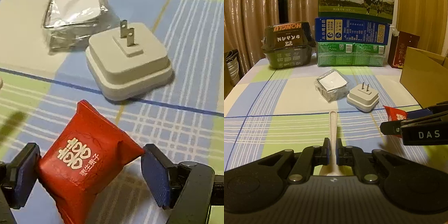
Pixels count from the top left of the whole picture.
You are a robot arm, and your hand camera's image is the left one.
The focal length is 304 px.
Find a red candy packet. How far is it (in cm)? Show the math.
Position in the image: (88, 161)
Edge pixels: (54, 199), (113, 124)
Size in the image = √((113 - 54)² + (199 - 124)²) = 95 px
Actual size ≈ 4.1 cm
Depth = focal length × actual size / size in the image = 304 × 4.1 / 95 = 13.1 cm
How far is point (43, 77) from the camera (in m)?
0.259
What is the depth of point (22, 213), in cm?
17.4
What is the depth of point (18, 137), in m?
0.218
